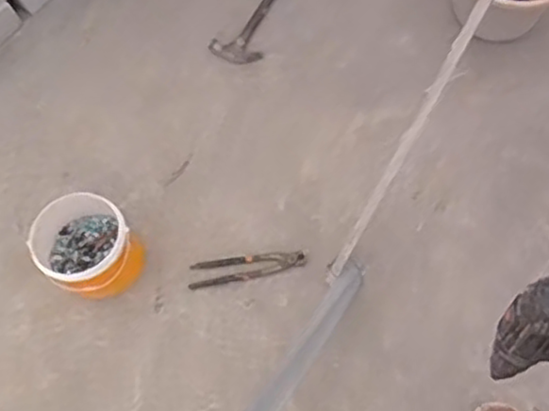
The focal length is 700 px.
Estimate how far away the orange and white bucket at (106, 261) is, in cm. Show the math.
Edges: (26, 244), (143, 244)
Physical span ≈ 21.4 cm
Apparent span = 143 - 26 = 117 px
Depth = focal length × physical span / apparent span = 700 × 21.4 / 117 = 128.0 cm
